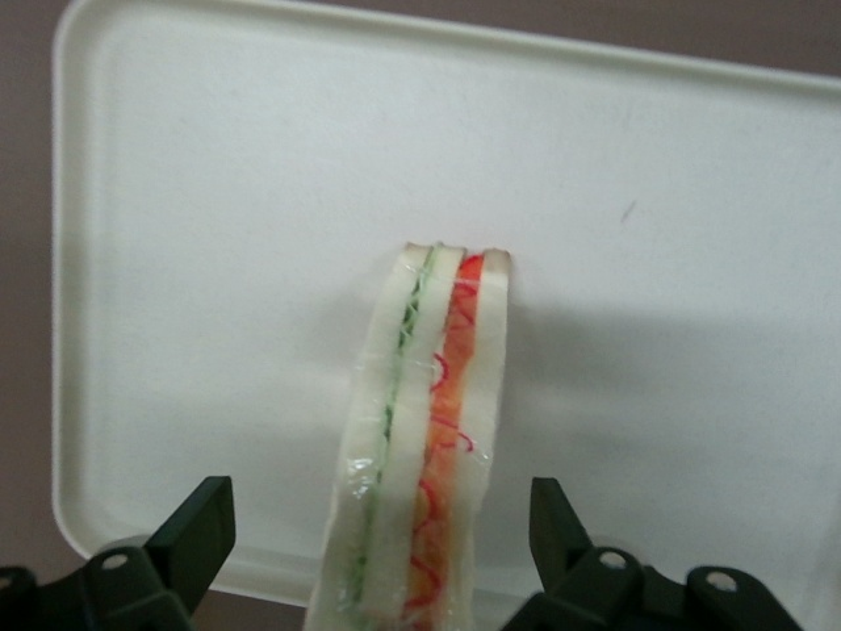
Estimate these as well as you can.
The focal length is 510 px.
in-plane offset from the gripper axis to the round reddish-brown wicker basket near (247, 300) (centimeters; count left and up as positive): not in this picture
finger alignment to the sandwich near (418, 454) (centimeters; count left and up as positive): (-1.0, +1.0)
